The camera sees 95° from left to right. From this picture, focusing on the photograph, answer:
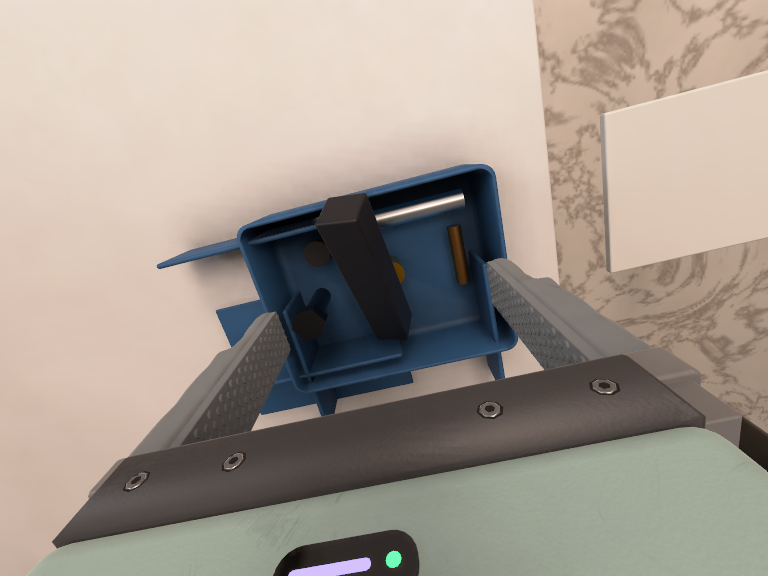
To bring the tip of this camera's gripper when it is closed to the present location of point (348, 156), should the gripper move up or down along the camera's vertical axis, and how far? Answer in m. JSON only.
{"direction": "up", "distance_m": 0.115}

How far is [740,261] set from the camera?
110.0 centimetres

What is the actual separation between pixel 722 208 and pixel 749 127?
0.060 meters

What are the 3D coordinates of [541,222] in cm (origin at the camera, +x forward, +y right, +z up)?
(29.9, 13.3, 5.6)

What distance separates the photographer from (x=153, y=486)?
68mm

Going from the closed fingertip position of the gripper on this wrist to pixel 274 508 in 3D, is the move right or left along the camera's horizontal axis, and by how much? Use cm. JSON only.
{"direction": "left", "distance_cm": 1.8}

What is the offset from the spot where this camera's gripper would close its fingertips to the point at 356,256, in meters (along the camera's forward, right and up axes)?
(0.042, -0.018, 0.031)

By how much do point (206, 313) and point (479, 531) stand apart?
33.3 centimetres

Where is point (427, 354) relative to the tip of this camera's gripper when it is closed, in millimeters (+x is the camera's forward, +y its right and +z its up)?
(105, 36, -44)

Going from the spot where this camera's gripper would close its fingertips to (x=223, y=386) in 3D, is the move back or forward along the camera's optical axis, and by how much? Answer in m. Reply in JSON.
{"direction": "back", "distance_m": 0.062}

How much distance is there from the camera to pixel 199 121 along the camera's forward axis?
27.3 centimetres

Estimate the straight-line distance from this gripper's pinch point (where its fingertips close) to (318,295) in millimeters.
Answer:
124

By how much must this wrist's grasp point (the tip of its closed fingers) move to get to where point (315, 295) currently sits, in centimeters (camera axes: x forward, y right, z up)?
(11.2, -5.8, 0.4)

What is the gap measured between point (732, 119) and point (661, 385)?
330 mm

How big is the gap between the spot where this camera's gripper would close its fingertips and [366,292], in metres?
0.071

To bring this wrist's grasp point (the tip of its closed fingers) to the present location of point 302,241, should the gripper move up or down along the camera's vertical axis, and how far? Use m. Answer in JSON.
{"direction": "up", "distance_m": 0.050}

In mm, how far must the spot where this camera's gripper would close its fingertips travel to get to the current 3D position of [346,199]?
78

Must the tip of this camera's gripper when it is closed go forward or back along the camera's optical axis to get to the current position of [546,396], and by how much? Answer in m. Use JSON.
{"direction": "back", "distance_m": 0.121}

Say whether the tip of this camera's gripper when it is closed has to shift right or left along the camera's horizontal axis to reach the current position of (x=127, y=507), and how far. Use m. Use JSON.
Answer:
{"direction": "left", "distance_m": 0.047}

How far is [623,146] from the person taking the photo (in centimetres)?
27.2
